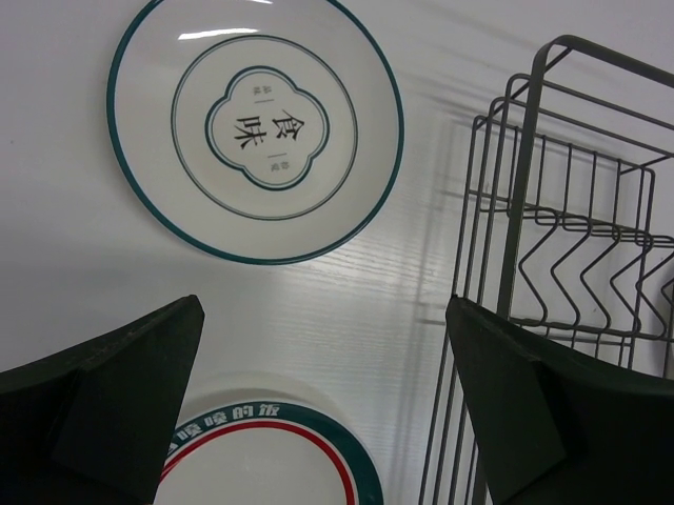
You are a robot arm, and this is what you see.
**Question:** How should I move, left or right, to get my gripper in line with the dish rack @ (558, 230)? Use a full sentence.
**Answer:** To center on the dish rack, the arm must translate right.

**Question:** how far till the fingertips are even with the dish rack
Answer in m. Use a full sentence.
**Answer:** For the fingertips to be even with the dish rack, the arm must advance 0.177 metres.

